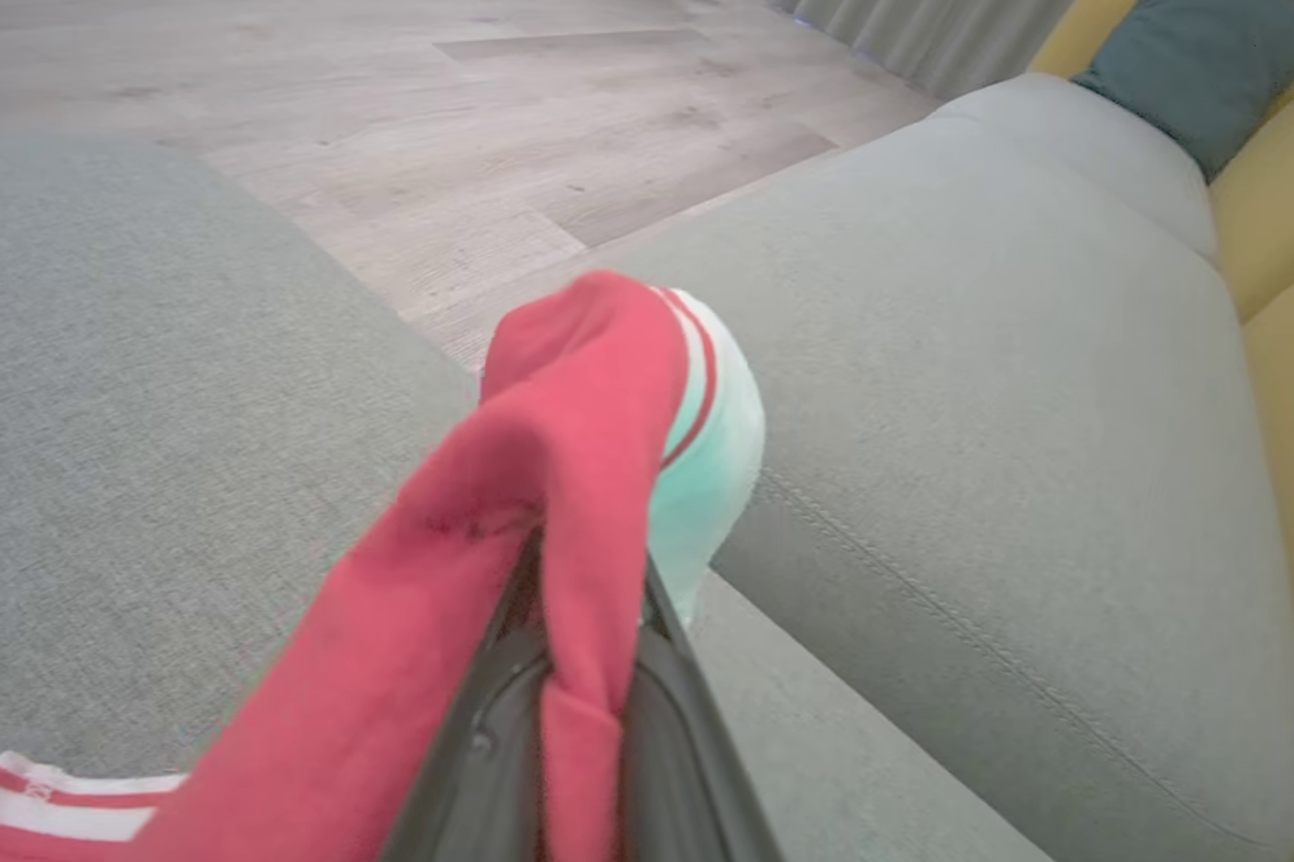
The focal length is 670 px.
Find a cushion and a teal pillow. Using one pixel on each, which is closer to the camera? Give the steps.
Cushion: at (1006, 545), depth ≈ 38.2 cm
Teal pillow: at (1212, 44), depth ≈ 166.2 cm
Depths: 38.2 < 166.2
Closer: cushion
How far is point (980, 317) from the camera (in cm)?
52.5
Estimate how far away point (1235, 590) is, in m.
0.428
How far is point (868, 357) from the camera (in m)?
0.448
